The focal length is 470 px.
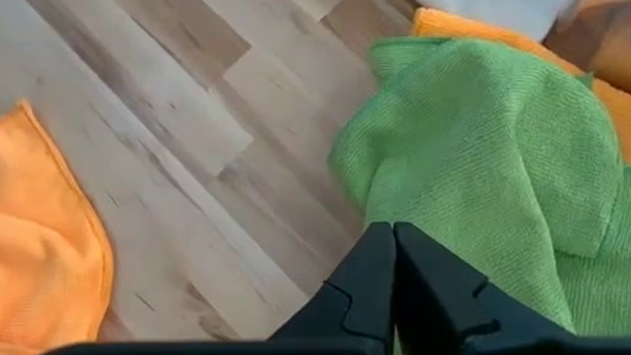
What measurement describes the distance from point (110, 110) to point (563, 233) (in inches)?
11.28

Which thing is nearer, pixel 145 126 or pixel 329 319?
pixel 329 319

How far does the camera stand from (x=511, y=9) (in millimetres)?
282

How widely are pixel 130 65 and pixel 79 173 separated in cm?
8.0

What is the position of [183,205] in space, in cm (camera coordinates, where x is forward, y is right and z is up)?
(30.7, -8.3, -1.7)

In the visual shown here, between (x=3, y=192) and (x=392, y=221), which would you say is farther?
(x=3, y=192)

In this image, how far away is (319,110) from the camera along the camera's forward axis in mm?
312

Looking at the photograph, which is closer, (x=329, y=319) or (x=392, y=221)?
(x=329, y=319)

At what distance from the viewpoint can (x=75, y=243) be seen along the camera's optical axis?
301 millimetres

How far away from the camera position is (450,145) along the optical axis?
22.7 cm

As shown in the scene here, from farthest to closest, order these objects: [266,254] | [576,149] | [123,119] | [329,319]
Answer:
1. [123,119]
2. [266,254]
3. [576,149]
4. [329,319]

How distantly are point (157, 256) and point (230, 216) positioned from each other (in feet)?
0.165

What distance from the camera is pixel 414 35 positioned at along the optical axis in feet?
0.908

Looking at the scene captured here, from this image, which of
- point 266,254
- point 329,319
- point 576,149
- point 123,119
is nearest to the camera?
point 329,319

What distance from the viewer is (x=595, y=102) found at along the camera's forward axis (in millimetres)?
228

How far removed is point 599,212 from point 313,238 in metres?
0.159

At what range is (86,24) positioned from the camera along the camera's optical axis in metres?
0.343

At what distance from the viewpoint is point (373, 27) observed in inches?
12.64

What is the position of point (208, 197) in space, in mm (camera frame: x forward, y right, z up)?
(307, -67, -13)

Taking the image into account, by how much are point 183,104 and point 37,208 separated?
112mm

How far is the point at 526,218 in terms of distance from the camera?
214mm

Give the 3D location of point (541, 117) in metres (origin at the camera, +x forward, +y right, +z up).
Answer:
(0.223, 0.111, 0.029)
